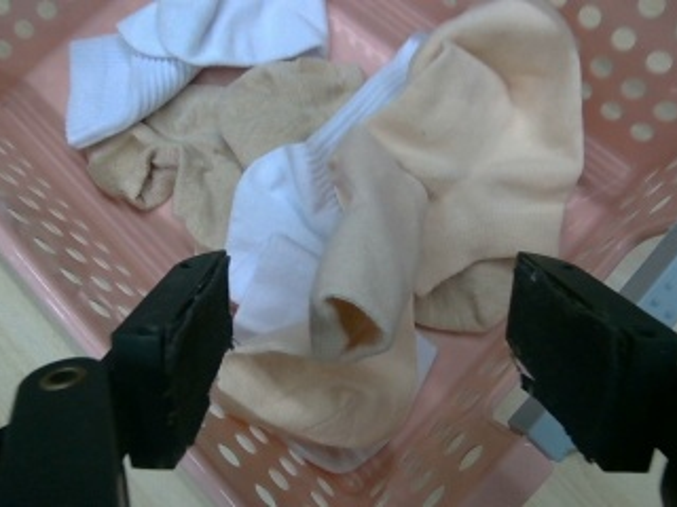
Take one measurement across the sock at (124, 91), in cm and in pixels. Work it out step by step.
True size: about 5.4 cm
Edge pixels: (70, 91), (176, 91)
Size in pixels = 176 - 70 = 106 px
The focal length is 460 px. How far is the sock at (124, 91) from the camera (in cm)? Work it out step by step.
Depth = focal length * true size / size in pixels = 460 * 5.4 / 106 = 23.4 cm
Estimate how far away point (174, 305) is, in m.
0.074
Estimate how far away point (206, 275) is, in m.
0.086
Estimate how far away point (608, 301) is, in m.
0.073
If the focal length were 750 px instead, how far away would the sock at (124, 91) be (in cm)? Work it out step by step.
Depth = focal length * true size / size in pixels = 750 * 5.4 / 106 = 38.2 cm
